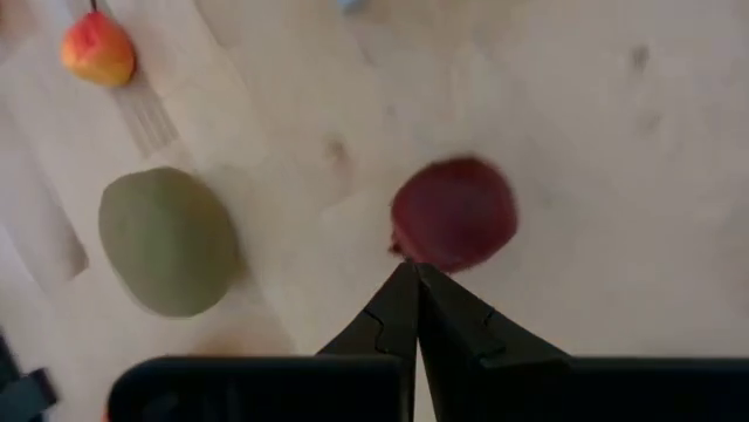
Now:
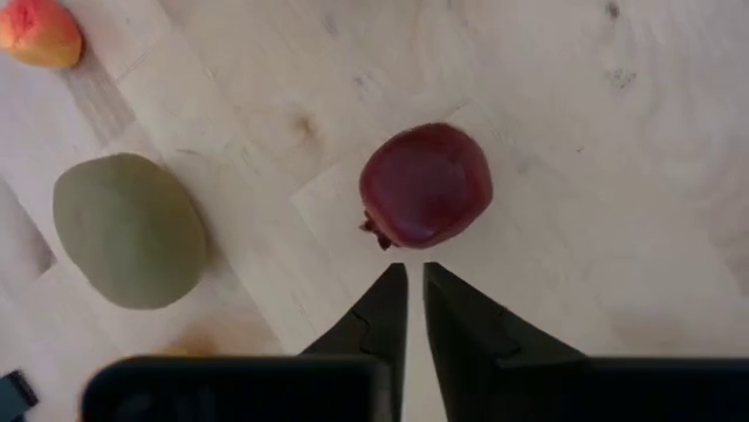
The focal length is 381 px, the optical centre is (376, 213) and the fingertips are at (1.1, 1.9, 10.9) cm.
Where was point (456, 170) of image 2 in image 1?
[483, 202]
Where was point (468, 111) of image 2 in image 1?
[498, 145]
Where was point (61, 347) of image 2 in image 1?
[88, 349]
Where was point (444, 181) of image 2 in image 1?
[471, 211]
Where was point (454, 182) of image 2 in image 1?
[481, 213]
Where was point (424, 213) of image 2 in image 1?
[451, 241]
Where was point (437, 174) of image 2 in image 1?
[465, 204]
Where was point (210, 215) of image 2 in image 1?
[240, 228]
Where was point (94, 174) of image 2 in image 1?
[140, 186]
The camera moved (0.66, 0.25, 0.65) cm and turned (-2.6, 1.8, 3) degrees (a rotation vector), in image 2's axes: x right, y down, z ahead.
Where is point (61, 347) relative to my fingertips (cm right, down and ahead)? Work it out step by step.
In image 1: (88, 349)
Lens distortion: small
Corrected for the turn = (88, 349) rotated by (2.6, -1.8, -3) degrees = (81, 348)
Parallax in x = 81 − 61 = 20 px
Pixels from centre = 81 − 376 = -295 px
Depth = (focal length × move right − pixels from centre × move ahead) / parallax = (381 × 0.66 − (-295) × 0.65) / 20 = (251.46 − (-191.75)) / 20 = 443.21 / 20 = 22.2 cm
Right of the camera ≈ -18.6 cm
Down from the camera ≈ 7.9 cm
From the fingertips = (right, down, depth) − fingertips = (-18.6, 7.9, 22.2) − (1.1, 1.9, 10.9) = (-19.7, 6.0, 11.3) cm
Between the fingers? no
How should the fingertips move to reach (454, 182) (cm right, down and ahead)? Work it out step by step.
In image 1: (481, 213)
Lens distortion: small
Corrected for the turn = (481, 213) rotated by (2.6, -1.8, -3) degrees = (468, 191)
Parallax in x = 468 − 454 = 14 px
Pixels from centre = 468 − 376 = 92 px
Depth = (focal length × move right − pixels from centre × move ahead) / parallax = (381 × 0.66 − 92 × 0.65) / 14 = (251.46 − 59.8) / 14 = 191.66 / 14 = 13.7 cm
Right of the camera = (x − centre x) × depth / focal length = (454 − 376) × 13.7 / 381 = 2.8 cm
Down from the camera = (y − centre y) × depth / focal length = (182 − 213) × 13.7 / 381 = -1.1 cm
From the fingertips = (right, down, depth) − fingertips = (2.8, -1.1, 13.7) − (1.1, 1.9, 10.9) = (1.7, -3.0, 2.8) cm
Between the fingers? no
